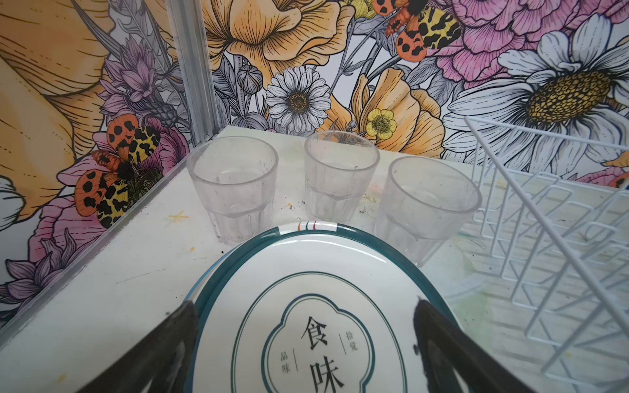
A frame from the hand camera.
Is the plate at pixel (306, 302) inside 20 cm of the manipulator's finger tips? (Y/N)
Answer:
Y
